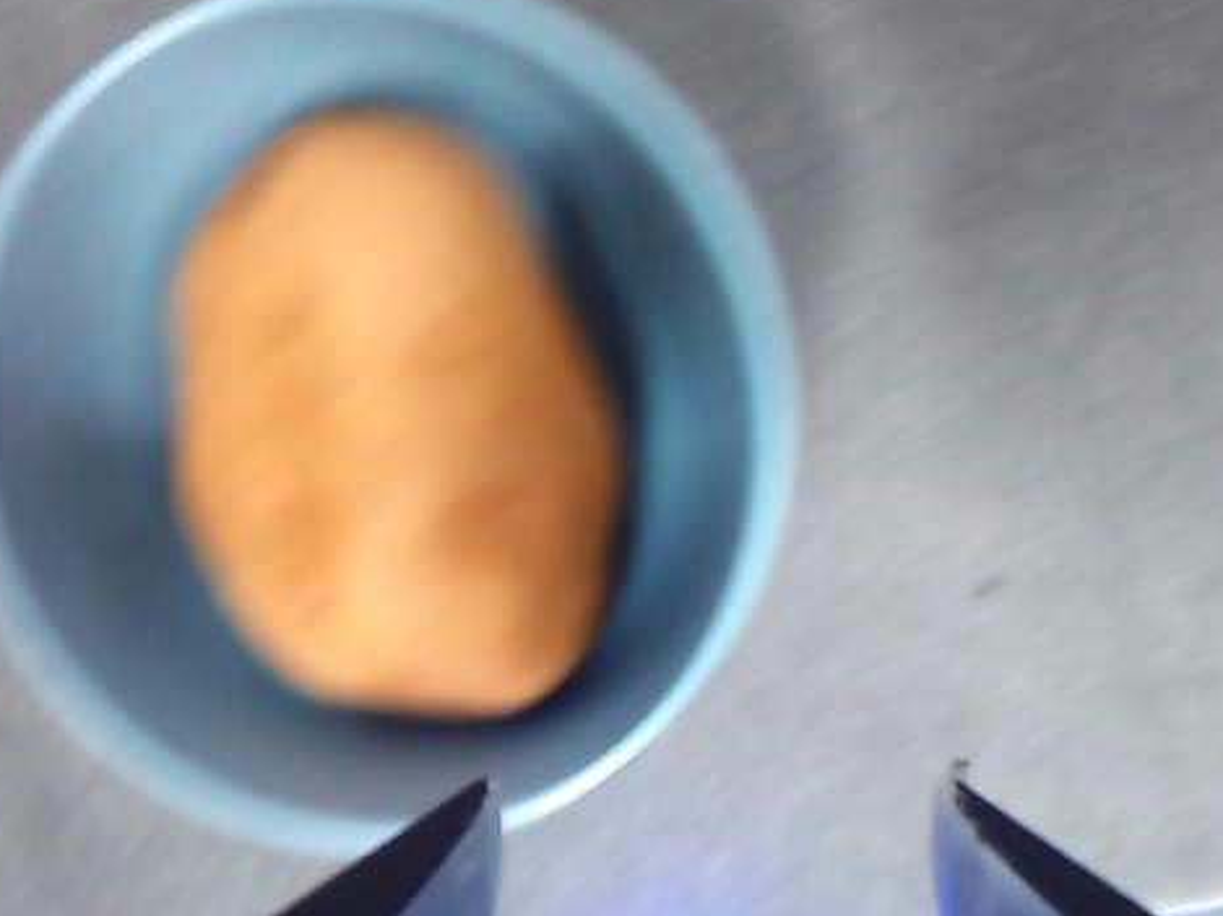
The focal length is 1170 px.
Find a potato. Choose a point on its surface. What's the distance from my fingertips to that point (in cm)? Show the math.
Where the fingertips would meet: pixel (729, 808), depth ≈ 13.4 cm
Potato: pixel (394, 412), depth ≈ 16.7 cm
Ahead = object depth − fingertip depth = 16.7 − 13.4 = 3.3 cm
Right of the fingertips ≈ -4.8 cm
Down from the fingertips ≈ -5.0 cm
Total distance = √(ahead² + right² + down²) = √(3.3² + (-4.8)² + (-5.0)²) = 7.7 cm
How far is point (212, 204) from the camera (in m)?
0.19
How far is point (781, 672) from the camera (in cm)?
22.9
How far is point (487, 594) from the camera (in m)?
0.17
